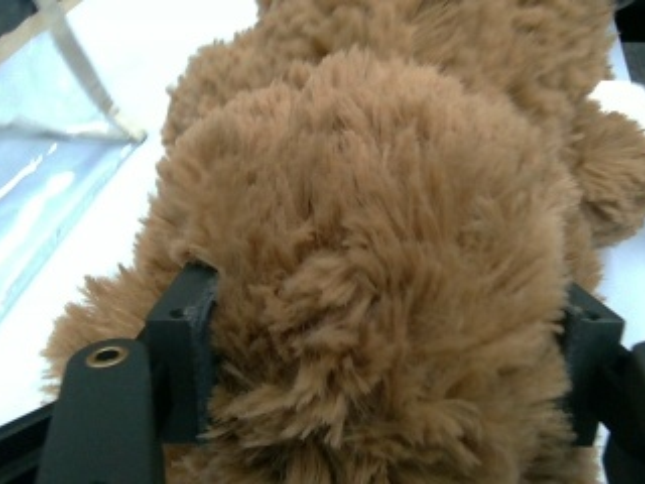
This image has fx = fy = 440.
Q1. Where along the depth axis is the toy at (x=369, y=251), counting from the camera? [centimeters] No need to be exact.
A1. Approximately 8 centimeters.

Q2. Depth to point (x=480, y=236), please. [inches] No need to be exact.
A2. Somewhere near 3 inches.

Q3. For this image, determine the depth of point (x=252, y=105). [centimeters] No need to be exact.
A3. Looks like 10 centimeters.

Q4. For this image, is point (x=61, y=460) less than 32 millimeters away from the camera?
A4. no

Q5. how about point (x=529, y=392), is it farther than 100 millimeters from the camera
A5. no

